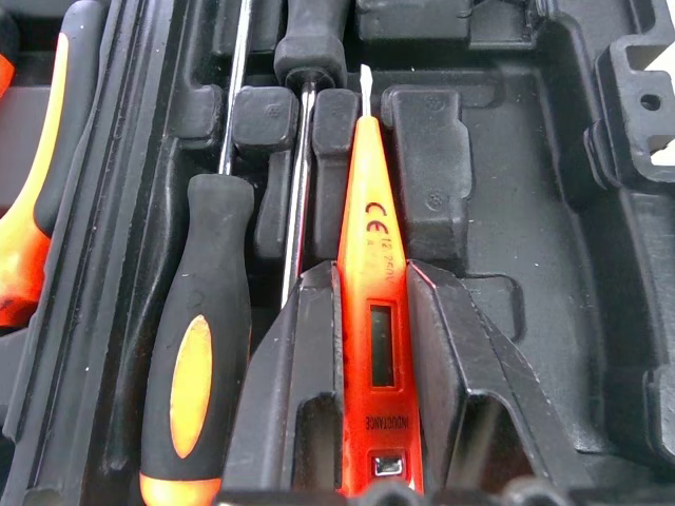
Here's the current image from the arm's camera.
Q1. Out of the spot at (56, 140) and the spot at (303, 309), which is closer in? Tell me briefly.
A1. The spot at (303, 309) is in front.

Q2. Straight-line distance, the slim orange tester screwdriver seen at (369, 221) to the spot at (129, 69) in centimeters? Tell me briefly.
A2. I get 8.4cm.

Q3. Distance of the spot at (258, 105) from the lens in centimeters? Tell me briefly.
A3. It's about 11.6cm away.

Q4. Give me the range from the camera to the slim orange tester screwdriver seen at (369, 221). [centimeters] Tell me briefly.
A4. Close to 9.7cm.

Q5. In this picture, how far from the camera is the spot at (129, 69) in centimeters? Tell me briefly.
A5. It's about 11.9cm away.

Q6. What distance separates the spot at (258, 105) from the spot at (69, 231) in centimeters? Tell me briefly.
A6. approx 5.9cm

